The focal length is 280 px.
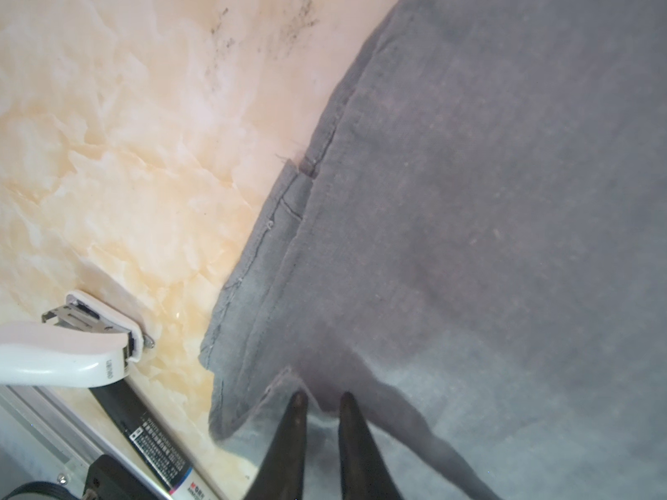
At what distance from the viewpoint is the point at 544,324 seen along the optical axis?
88mm

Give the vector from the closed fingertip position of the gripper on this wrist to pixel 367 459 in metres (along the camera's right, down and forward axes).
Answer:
(0.013, -0.006, -0.029)

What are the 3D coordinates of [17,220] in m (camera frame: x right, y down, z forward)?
(-0.195, -0.017, 0.162)

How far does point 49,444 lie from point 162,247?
0.237 metres

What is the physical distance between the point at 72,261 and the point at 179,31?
0.451 ft

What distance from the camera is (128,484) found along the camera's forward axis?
200 millimetres

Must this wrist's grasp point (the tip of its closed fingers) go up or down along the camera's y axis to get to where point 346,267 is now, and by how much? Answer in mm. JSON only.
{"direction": "up", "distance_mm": 45}

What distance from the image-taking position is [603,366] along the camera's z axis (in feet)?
0.281

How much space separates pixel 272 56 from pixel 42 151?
141 millimetres

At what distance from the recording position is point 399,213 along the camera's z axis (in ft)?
0.305

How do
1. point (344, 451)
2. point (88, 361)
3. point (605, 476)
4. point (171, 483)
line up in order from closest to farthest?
point (344, 451) → point (605, 476) → point (88, 361) → point (171, 483)

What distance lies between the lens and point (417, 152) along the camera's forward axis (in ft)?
0.285

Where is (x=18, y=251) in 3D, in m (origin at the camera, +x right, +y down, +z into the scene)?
(-0.203, 0.001, 0.170)

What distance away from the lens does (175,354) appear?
151 mm

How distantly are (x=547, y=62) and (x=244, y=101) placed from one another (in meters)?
0.093

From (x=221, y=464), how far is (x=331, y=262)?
147mm

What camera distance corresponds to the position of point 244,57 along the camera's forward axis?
99 millimetres

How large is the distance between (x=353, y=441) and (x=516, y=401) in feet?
0.201

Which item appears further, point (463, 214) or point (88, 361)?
point (88, 361)

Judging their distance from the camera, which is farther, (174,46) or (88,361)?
(88,361)

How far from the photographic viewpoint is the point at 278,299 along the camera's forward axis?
0.116 m

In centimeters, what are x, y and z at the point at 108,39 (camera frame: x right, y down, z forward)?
(-9.4, -8.3, 11.2)

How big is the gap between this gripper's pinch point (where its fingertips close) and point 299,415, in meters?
0.015

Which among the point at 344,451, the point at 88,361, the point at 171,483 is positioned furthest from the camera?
the point at 171,483

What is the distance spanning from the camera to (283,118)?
0.331 feet

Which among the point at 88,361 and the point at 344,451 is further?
the point at 88,361

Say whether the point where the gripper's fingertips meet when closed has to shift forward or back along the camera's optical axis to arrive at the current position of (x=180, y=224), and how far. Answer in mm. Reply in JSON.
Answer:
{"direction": "forward", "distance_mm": 33}
